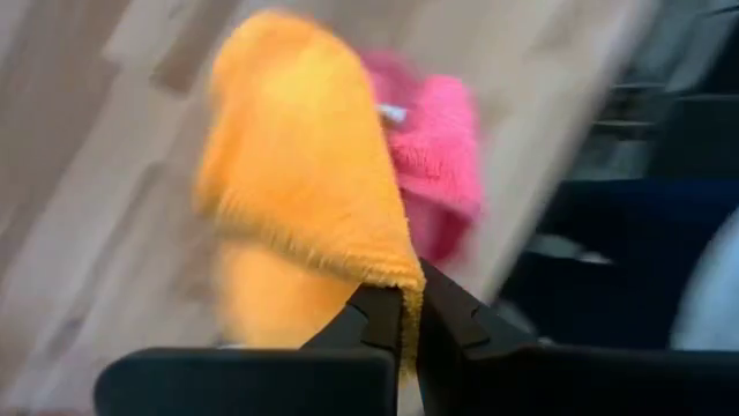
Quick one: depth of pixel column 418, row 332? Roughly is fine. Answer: That's 3 inches.
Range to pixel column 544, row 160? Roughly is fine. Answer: I'd say 14 inches.
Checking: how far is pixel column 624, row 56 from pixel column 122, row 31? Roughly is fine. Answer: I get 17 inches.
